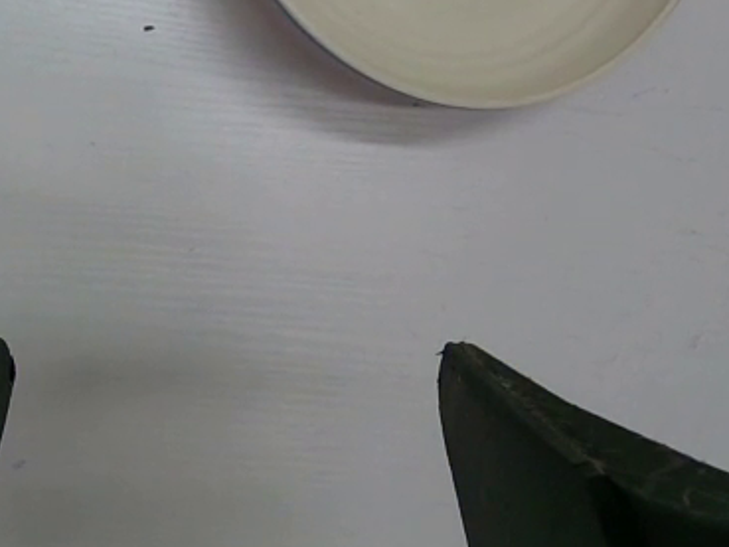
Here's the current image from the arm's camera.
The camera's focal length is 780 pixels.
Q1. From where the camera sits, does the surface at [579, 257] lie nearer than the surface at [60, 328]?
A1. no

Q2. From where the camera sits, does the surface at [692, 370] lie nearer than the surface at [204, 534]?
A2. no

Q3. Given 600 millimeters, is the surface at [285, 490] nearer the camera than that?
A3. yes

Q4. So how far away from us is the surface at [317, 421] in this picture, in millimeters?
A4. 332 millimeters

